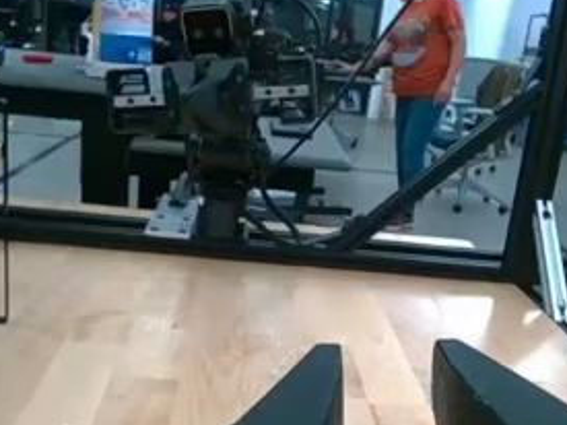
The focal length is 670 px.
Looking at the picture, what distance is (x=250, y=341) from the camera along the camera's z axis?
568 millimetres

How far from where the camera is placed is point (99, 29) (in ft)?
4.15

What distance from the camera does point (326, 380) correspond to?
8.7 centimetres

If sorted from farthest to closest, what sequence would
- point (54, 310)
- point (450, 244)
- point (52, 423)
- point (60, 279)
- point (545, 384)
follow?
point (450, 244), point (60, 279), point (54, 310), point (545, 384), point (52, 423)

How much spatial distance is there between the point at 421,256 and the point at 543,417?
0.75 m

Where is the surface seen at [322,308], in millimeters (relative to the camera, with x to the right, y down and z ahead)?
(40, 95, 652)

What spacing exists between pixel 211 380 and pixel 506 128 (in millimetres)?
470

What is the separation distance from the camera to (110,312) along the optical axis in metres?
0.60

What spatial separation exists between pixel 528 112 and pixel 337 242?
0.885ft

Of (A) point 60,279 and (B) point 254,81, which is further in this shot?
(A) point 60,279

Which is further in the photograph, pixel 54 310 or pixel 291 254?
pixel 291 254

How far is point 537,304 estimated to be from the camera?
0.73m

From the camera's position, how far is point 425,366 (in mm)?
553

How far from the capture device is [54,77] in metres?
1.11

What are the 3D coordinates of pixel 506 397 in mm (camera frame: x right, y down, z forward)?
(28, 23, 80)

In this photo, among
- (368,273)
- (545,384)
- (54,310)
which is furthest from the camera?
(368,273)

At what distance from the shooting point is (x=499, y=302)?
72.7cm

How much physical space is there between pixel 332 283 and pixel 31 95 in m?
0.63

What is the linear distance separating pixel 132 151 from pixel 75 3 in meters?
0.39

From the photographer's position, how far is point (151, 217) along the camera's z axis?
0.81m

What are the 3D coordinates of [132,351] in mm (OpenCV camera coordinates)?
(-117, 110, 526)

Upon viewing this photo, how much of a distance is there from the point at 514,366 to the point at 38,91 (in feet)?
2.79

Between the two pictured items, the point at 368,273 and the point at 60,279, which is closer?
the point at 60,279
